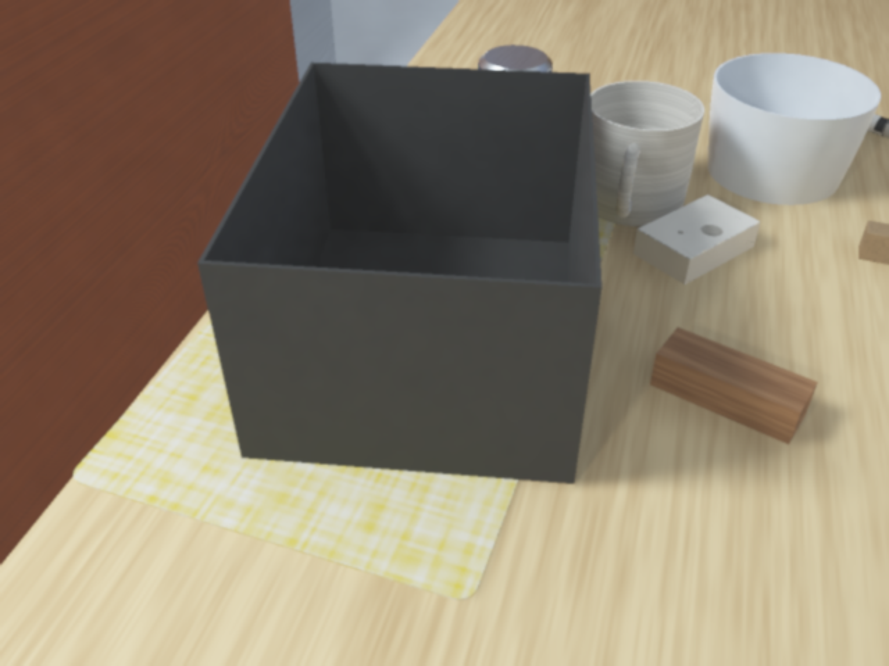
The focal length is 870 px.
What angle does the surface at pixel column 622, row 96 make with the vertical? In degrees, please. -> 0 deg
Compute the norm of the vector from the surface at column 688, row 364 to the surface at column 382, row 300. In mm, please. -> 212 millimeters
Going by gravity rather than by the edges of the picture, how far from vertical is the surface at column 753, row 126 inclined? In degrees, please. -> 5 deg
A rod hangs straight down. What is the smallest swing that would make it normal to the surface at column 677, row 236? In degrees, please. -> 1 deg
